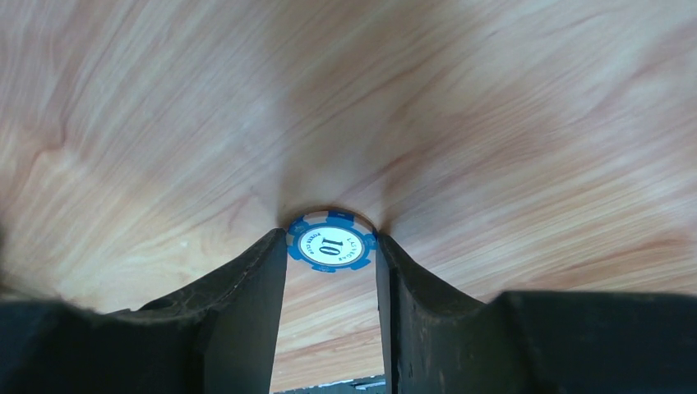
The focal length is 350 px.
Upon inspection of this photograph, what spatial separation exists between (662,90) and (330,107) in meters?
0.088

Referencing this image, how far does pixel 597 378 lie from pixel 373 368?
26.1cm

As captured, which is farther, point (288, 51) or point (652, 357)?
point (288, 51)

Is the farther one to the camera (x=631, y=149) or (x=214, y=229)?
(x=214, y=229)

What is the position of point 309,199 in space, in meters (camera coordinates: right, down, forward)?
(-0.014, 0.002, 0.135)

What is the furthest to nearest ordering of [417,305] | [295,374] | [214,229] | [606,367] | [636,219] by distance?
1. [295,374]
2. [214,229]
3. [636,219]
4. [417,305]
5. [606,367]

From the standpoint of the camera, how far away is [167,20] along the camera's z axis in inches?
3.59

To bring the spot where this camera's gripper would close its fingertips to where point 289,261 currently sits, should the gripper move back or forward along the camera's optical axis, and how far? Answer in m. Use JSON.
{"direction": "forward", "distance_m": 0.019}

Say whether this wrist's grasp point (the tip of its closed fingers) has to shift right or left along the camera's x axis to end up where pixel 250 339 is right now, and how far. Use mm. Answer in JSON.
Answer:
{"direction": "left", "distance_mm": 19}

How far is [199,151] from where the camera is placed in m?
0.123

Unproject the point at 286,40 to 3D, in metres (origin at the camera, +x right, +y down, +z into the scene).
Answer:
(-0.015, -0.040, 0.092)

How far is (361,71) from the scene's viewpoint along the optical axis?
9.6cm

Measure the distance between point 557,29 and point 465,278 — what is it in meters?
0.113

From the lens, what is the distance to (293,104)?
106 millimetres

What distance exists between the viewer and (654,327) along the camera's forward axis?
3.2 centimetres

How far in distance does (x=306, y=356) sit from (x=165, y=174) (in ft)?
0.605

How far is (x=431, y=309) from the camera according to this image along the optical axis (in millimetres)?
66

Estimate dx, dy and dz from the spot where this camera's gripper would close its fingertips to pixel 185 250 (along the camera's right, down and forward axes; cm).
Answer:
(-7.2, 0.9, 2.2)

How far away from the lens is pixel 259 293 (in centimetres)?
10.3

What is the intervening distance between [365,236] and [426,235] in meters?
0.025

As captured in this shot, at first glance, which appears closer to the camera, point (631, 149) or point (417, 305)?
point (417, 305)

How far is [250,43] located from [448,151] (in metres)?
0.067

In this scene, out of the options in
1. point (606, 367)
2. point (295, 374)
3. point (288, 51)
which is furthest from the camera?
point (295, 374)

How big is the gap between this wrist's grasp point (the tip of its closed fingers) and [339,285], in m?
0.042

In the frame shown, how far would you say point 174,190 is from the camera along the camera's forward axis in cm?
14.0

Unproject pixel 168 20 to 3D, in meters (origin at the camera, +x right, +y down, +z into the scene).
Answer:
(-0.046, -0.046, 0.091)

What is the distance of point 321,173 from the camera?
0.125 m
